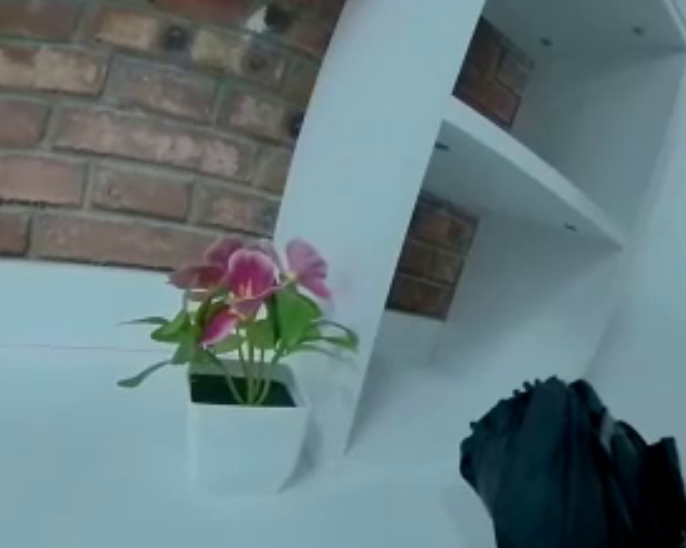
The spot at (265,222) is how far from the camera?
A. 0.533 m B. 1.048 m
A. 0.533 m
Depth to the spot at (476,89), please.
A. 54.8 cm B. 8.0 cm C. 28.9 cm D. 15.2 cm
A. 54.8 cm
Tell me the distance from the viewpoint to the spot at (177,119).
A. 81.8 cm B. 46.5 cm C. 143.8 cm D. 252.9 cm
B. 46.5 cm
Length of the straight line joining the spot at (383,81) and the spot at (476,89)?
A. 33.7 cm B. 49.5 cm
A. 33.7 cm
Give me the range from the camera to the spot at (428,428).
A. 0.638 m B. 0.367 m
B. 0.367 m
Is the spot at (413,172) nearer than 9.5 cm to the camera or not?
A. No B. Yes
A. No
